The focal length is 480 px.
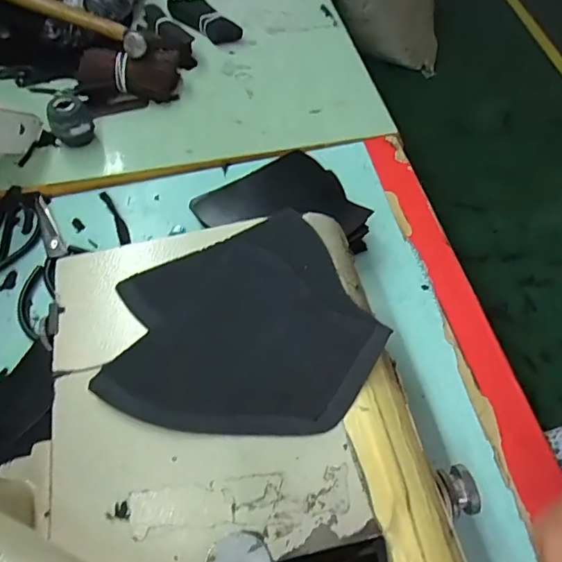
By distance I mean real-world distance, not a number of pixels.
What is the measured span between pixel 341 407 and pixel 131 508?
0.13m

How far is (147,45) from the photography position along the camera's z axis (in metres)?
0.57

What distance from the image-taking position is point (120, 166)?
572 millimetres

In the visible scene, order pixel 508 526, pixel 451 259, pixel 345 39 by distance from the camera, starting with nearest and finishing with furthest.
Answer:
1. pixel 508 526
2. pixel 451 259
3. pixel 345 39

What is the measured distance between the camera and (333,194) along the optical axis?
517 millimetres

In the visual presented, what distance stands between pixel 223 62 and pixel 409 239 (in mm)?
358

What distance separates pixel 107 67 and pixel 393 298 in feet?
1.44

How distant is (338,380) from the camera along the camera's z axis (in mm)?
290

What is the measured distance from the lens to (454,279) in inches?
19.24

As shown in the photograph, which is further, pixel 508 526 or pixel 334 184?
pixel 334 184

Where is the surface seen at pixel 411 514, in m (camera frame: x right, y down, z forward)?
(0.069, 0.124, 0.255)

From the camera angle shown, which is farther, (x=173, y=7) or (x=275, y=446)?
(x=173, y=7)

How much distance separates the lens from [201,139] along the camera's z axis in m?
0.57

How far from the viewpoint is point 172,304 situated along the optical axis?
1.060 ft

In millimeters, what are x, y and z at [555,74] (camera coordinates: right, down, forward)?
(859, -646, 1506)

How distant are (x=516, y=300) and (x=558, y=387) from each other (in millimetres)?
239

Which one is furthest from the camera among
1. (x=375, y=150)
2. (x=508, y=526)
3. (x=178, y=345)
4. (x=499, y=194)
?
(x=499, y=194)

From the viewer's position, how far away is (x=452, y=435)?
41.0cm

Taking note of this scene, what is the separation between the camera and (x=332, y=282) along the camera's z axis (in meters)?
0.32

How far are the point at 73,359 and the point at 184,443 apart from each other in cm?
9.3

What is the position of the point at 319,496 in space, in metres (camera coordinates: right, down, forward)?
(0.021, 0.117, 0.261)

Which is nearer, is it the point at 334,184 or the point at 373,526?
the point at 373,526

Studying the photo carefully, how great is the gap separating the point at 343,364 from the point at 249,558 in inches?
4.56
